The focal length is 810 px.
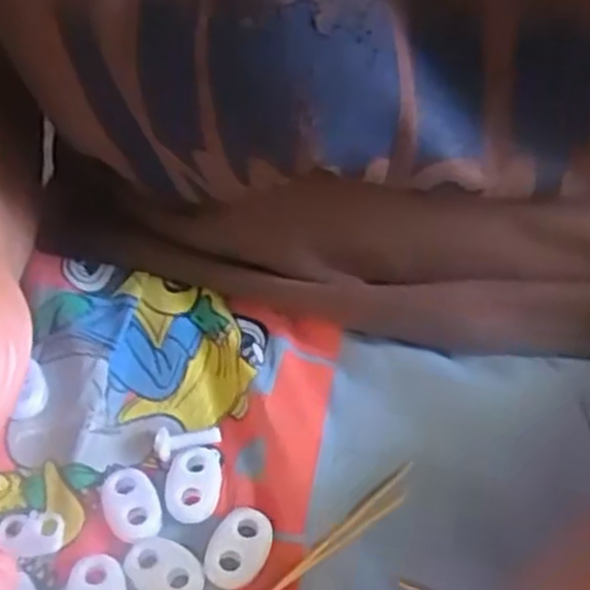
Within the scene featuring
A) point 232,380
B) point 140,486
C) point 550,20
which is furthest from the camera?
point 232,380

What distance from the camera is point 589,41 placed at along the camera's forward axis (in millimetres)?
194

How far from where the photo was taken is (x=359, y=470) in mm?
231

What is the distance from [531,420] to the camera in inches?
9.04

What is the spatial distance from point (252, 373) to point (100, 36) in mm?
103

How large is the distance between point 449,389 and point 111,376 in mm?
104

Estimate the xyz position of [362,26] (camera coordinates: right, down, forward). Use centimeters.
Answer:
(1.6, -6.4, 19.9)

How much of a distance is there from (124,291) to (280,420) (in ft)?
0.255

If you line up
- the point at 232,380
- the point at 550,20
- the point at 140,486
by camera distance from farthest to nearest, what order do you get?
the point at 232,380 → the point at 140,486 → the point at 550,20

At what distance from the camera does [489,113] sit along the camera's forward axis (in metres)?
0.212

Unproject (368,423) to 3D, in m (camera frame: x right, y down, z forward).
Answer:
(0.022, 0.038, 0.239)

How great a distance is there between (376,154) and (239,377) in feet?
0.269

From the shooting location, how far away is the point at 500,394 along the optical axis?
237 millimetres

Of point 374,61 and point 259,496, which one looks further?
point 259,496

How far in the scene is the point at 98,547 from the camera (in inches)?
8.52

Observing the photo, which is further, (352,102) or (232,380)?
(232,380)

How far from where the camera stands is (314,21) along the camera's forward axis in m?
0.196

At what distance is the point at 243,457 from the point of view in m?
0.234

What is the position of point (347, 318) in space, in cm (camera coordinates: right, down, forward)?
(1.7, 0.8, 25.8)

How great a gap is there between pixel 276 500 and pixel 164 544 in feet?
0.106

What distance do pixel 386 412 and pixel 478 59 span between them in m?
0.101

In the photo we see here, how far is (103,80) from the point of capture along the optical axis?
0.731ft
